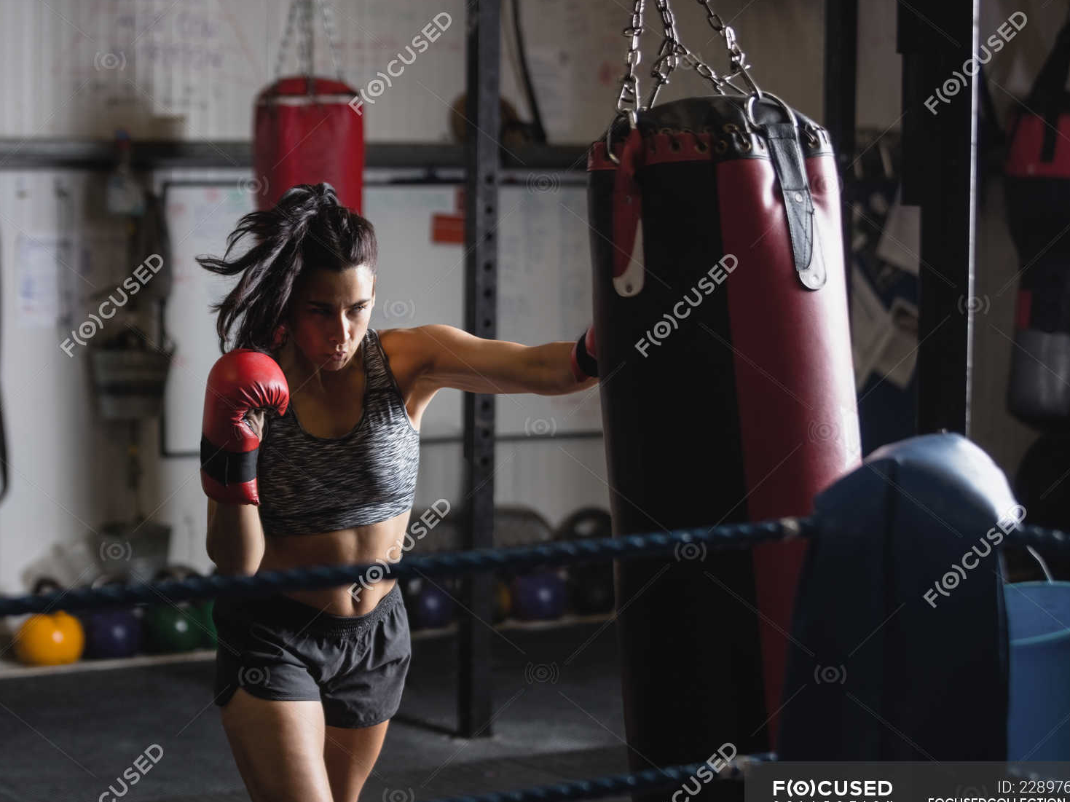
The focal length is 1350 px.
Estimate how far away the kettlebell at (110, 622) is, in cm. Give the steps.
Edge pixels: (111, 578), (111, 659)
True size ≈ 34.5 cm
Apparent size = 659 - 578 = 81 px
Depth = focal length · true size / apparent size = 1350 · 34.5 / 81 = 575.0 cm
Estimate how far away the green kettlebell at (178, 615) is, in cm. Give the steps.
Edge pixels: (177, 565), (177, 653)
True size ≈ 38.1 cm
Apparent size = 653 - 565 = 88 px
Depth = focal length · true size / apparent size = 1350 · 38.1 / 88 = 584.5 cm
